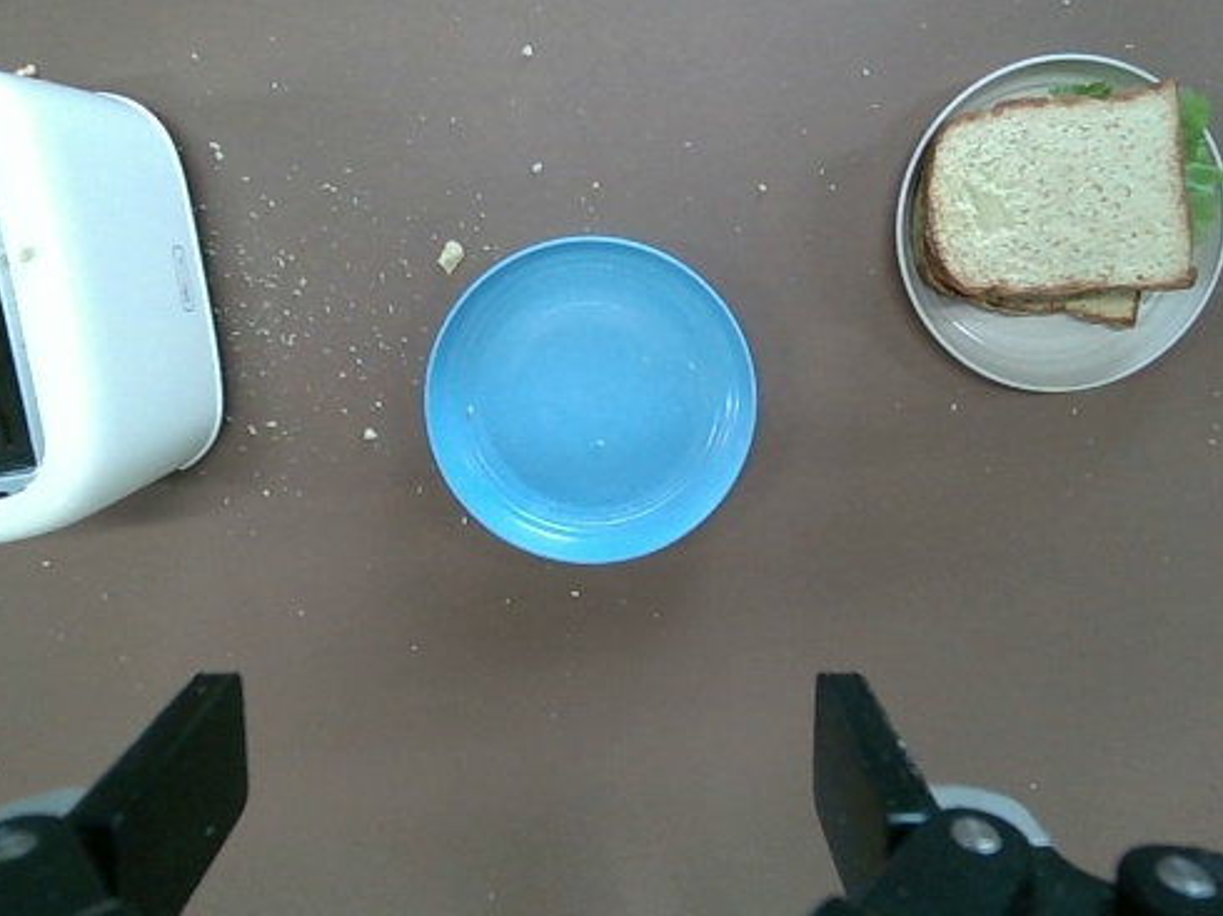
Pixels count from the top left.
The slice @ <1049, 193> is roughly 139 mm across.
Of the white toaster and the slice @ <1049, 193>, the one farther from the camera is the slice.
